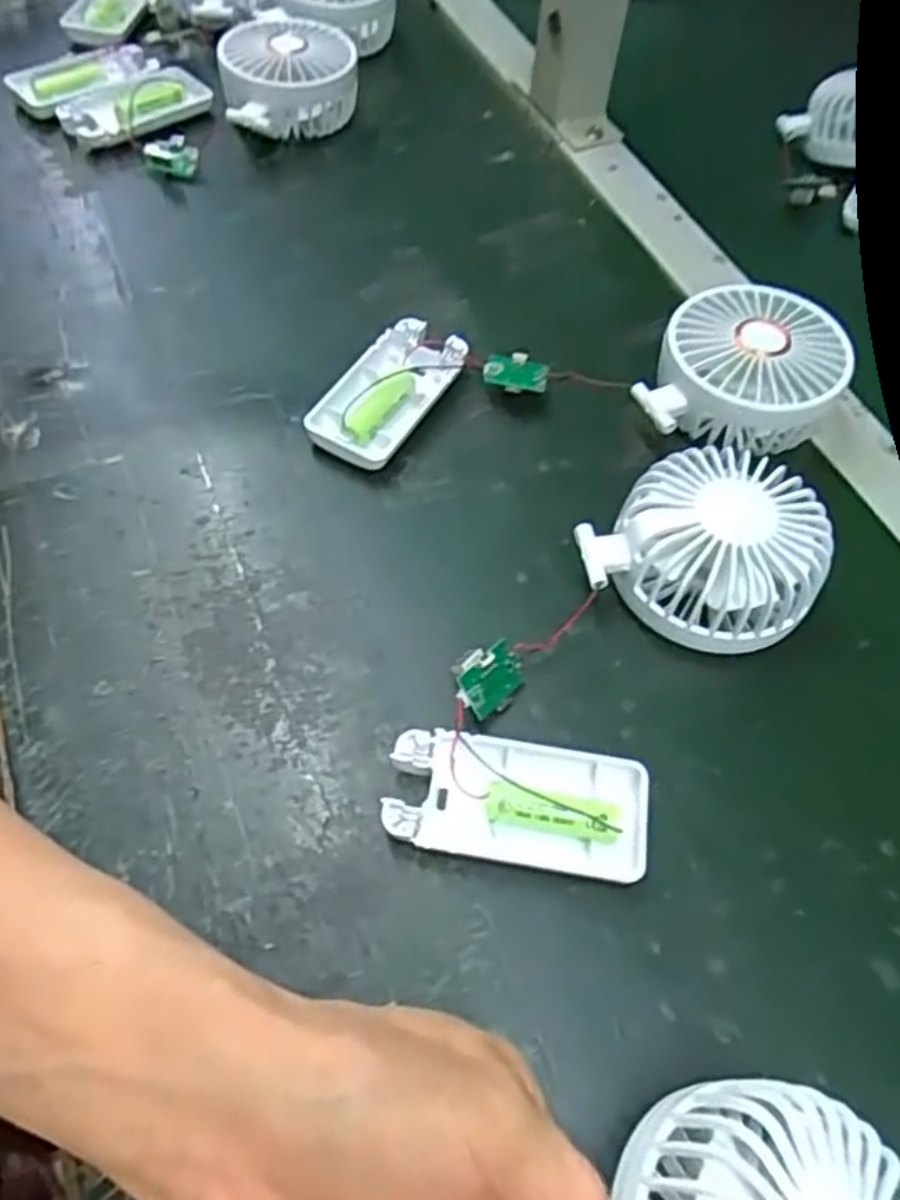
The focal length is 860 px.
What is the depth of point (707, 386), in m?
0.403
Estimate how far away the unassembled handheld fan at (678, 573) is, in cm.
34.1
